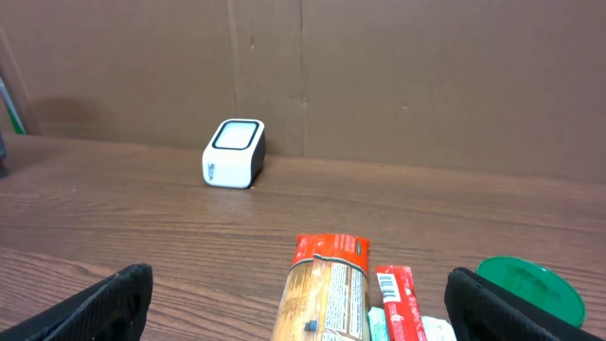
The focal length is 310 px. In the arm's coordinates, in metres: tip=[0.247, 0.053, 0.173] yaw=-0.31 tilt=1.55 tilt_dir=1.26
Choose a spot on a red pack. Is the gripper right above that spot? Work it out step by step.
Red pack: at (402, 314)
Where the gripper would land: below the picture
Offset right in the picture: about 0.080 m
Offset up in the picture: about 0.103 m
Picture right, in the arm's axes = (cos(yaw), sin(yaw)) = (cos(-0.31), sin(-0.31)) = (0.952, -0.305)
Picture up, in the arm's axes = (-sin(yaw), cos(yaw)) = (0.305, 0.952)
Move = offset right * picture right + offset up * picture up = 0.080 * (0.952, -0.305) + 0.103 * (0.305, 0.952) = (0.108, 0.074) m
Target = tip + move = (0.247, 0.053) + (0.108, 0.074) = (0.355, 0.127) m
Distance to move = sqrt(0.108^2 + 0.074^2) = 0.131 m
Lined up (within 0.02 m)? 0.131 >= 0.02, so no
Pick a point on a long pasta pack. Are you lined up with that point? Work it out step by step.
Long pasta pack: at (325, 303)
Where the gripper would land: below the picture
Offset right in the picture: about 0.018 m
Offset up in the picture: about 0.118 m
Picture right, in the arm's axes = (cos(yaw), sin(yaw)) = (cos(-0.31), sin(-0.31)) = (0.952, -0.305)
Picture up, in the arm's axes = (-sin(yaw), cos(yaw)) = (0.305, 0.952)
Move = offset right * picture right + offset up * picture up = 0.018 * (0.952, -0.305) + 0.118 * (0.305, 0.952) = (0.053, 0.107) m
Target = tip + move = (0.247, 0.053) + (0.053, 0.107) = (0.300, 0.160) m
Distance to move = sqrt(0.053^2 + 0.107^2) = 0.119 m
Lined up (within 0.02 m)? 0.119 >= 0.02, so no
